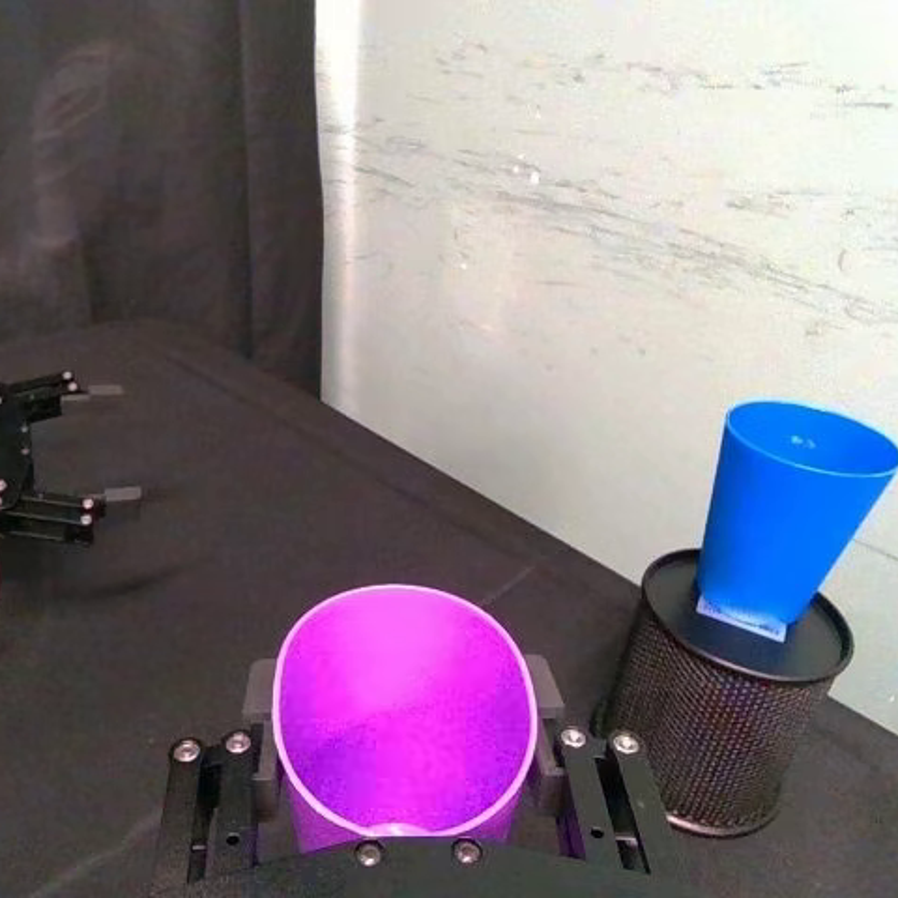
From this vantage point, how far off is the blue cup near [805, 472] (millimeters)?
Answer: Estimated at 270 millimeters.
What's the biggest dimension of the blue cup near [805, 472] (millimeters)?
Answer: I'd guess 93 millimeters.
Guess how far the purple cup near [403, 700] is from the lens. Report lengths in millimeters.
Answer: Maybe 170 millimeters.
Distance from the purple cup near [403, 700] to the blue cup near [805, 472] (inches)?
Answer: My estimate is 7.6 inches.
